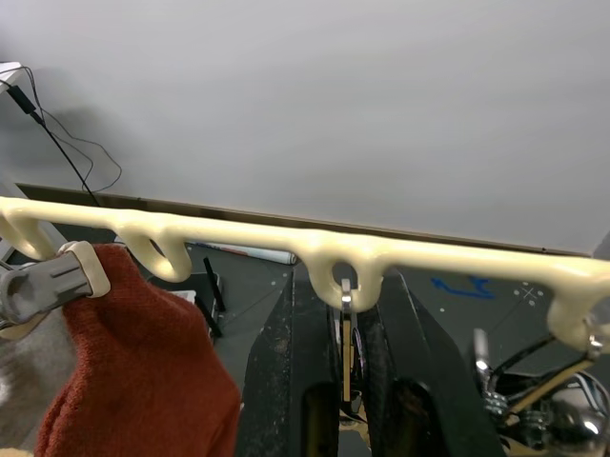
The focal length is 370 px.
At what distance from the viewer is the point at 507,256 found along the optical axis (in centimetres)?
6.5

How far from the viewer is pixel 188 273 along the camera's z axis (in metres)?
0.088

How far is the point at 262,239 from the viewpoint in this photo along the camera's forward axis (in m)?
0.075

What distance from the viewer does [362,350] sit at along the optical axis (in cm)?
7.1

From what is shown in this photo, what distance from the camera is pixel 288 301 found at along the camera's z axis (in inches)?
2.90

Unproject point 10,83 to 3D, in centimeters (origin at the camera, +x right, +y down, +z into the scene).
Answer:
(-66.5, -33.0, 81.6)

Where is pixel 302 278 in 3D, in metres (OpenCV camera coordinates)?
(-0.001, 0.010, 0.078)

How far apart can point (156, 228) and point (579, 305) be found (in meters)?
0.082

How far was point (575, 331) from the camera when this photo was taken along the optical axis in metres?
0.071

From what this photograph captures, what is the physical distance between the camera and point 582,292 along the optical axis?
2.52 inches

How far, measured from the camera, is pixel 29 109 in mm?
822

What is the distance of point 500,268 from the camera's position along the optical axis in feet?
0.214

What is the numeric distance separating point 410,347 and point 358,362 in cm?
1.3

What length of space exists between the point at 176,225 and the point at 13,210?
1.68 inches

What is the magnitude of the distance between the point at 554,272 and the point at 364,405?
41mm

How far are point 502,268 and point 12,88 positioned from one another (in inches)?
42.03

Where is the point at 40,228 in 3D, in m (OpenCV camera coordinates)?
(-0.067, -0.001, 0.092)
